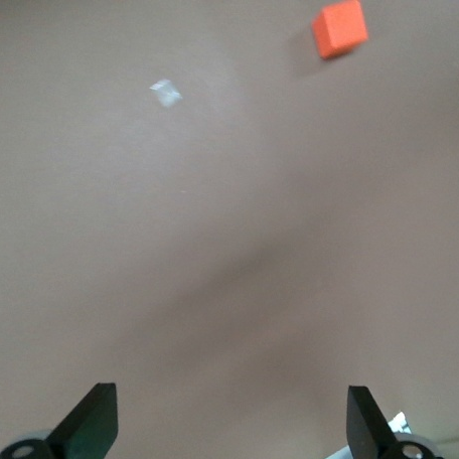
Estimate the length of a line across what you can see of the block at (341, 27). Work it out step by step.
Actual span ~ 6.7 cm
Edges: (314, 36), (364, 21)
Span in the image = sqrt((364 - 314)**2 + (36 - 21)**2) = 52 px
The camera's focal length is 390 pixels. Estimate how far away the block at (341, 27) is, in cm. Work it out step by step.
Distance from the camera = focal length * actual span / span in the image = 390 * 6.7 / 52 = 50.2 cm
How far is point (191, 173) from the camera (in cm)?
54.3
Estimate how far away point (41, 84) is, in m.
0.49
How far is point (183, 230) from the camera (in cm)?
55.5
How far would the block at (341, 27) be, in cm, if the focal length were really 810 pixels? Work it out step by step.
Distance from the camera = focal length * actual span / span in the image = 810 * 6.7 / 52 = 104.4 cm
